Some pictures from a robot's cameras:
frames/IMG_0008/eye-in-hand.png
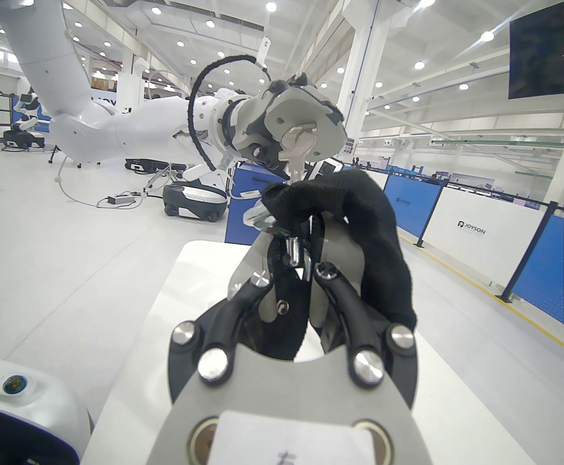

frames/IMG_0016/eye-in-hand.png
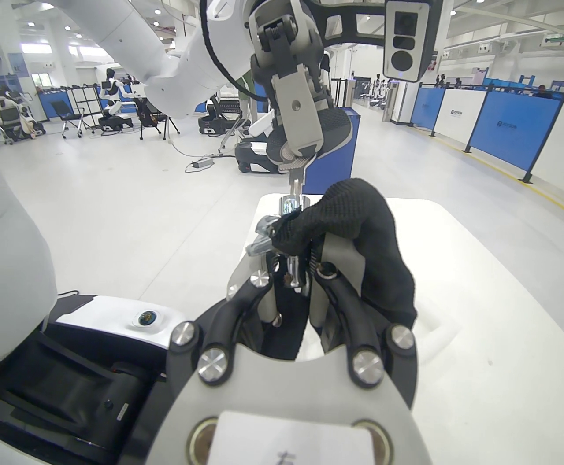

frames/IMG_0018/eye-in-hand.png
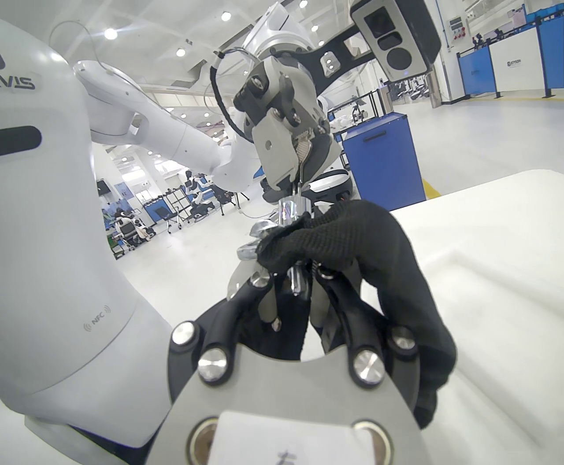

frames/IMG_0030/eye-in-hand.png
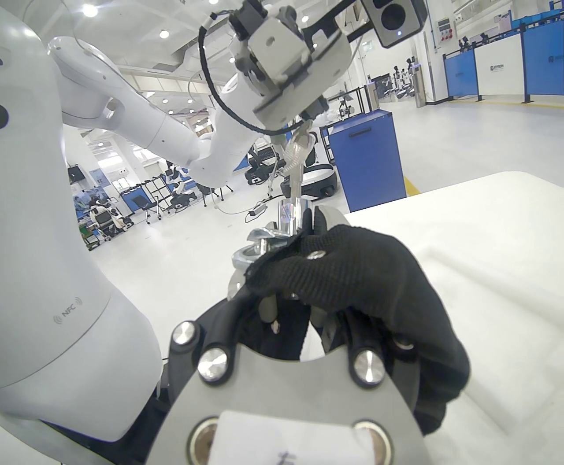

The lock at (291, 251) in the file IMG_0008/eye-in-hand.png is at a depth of 10.7 cm.
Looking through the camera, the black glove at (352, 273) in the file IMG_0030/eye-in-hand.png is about 6.3 cm away.
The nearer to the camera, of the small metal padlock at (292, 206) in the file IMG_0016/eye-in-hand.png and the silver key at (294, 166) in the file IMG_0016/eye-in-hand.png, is the small metal padlock.
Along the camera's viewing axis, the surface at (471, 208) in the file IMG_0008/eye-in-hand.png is 294.5 cm out.
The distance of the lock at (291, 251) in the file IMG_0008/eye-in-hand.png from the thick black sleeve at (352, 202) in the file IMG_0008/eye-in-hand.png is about 4.0 cm.
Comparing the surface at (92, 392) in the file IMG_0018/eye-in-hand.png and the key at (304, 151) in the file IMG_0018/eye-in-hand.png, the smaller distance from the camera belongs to the key at (304, 151) in the file IMG_0018/eye-in-hand.png.
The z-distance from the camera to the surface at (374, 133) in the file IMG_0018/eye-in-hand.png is 115.5 cm.
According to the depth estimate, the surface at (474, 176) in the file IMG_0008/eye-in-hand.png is 479.2 cm from the camera.
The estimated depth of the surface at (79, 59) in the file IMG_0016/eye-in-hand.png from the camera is 398.8 cm.
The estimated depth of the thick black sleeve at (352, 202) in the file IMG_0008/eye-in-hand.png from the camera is 8.4 cm.
